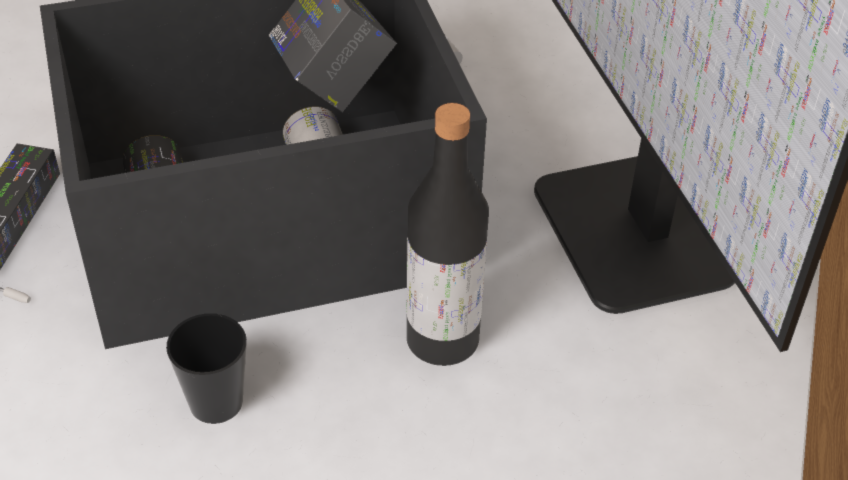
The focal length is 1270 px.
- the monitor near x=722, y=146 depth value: 1.2 m.
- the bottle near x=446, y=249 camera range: 1.2 m.
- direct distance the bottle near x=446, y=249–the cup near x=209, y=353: 0.3 m.
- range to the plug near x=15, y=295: 1.3 m.
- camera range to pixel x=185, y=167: 1.2 m.
